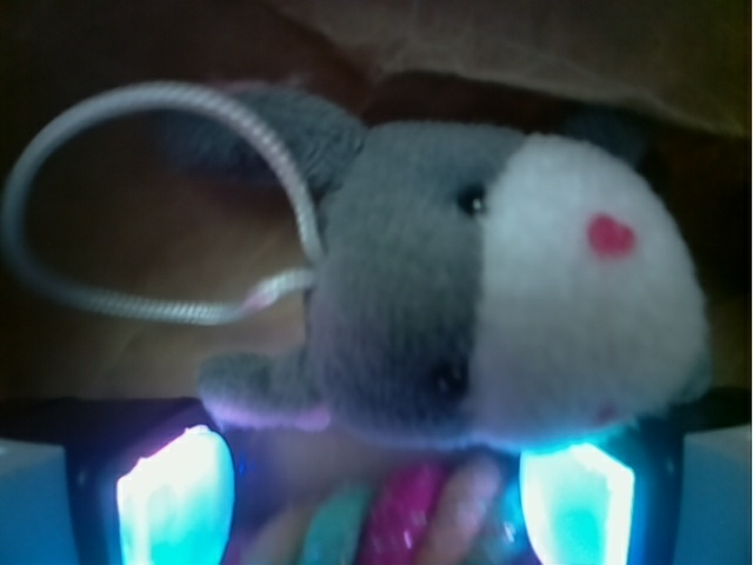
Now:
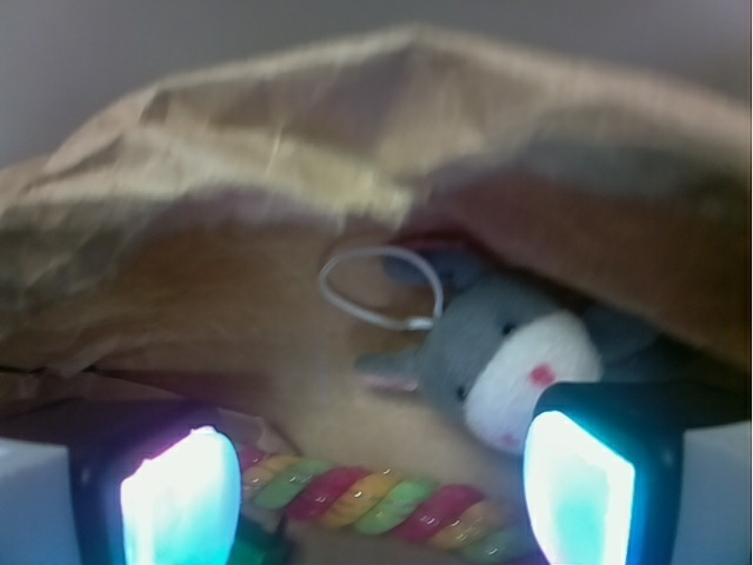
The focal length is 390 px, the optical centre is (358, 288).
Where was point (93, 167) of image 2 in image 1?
out of view
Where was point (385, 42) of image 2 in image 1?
out of view
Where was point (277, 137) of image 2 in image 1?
out of view
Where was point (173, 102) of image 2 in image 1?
out of view
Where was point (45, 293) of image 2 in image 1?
out of view
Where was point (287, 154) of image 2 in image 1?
out of view
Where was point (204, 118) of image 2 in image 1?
out of view
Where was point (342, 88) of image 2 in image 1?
out of view
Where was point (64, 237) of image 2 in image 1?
out of view
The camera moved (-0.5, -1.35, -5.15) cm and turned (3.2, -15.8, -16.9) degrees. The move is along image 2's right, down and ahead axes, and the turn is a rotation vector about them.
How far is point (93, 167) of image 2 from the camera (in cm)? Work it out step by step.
Same point in image 1: out of view, so can't triangulate
Depth ~ 4.7 cm
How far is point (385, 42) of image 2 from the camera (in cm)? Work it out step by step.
Same point in image 1: out of view, so can't triangulate
Depth ~ 4.4 cm
